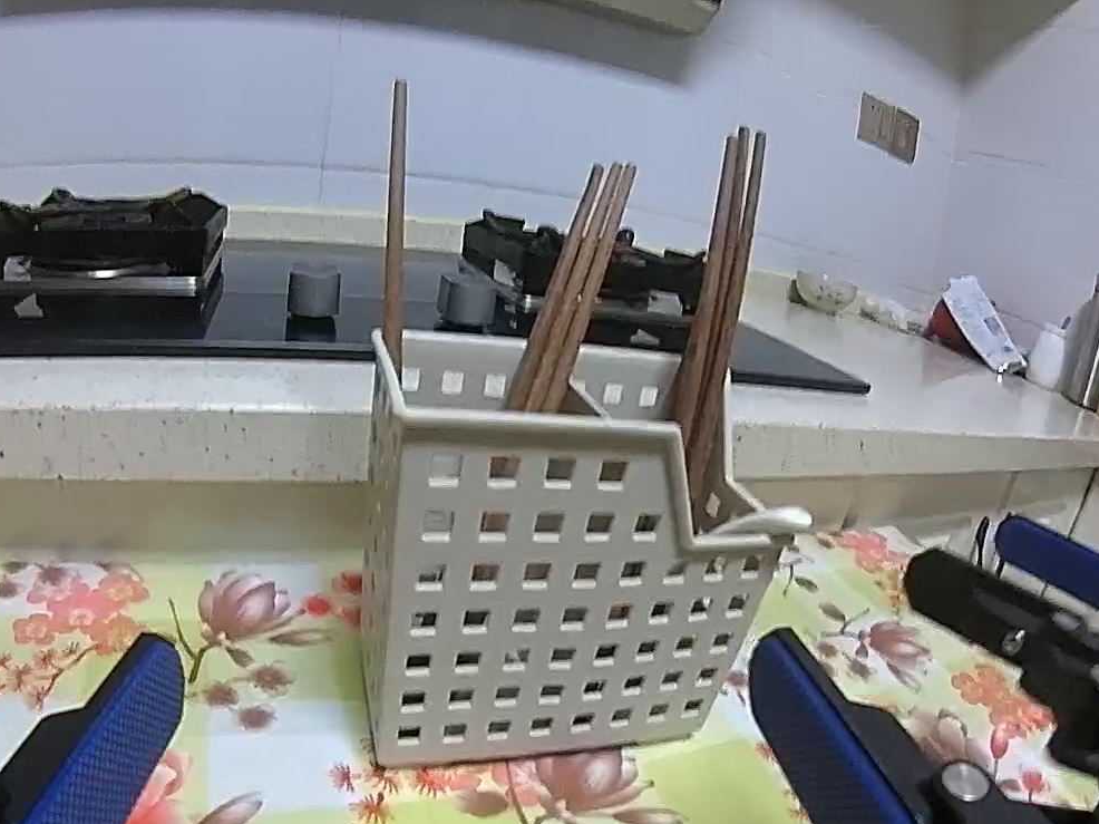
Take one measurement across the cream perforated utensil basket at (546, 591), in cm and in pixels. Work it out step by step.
Actual size ≈ 16.1 cm
Edge pixels: (579, 748), (594, 347)
Apparent size = √((594 − 579)² + (748 − 347)²) = 401 px
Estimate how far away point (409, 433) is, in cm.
18.1
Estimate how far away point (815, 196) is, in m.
1.027
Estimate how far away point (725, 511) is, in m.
0.266
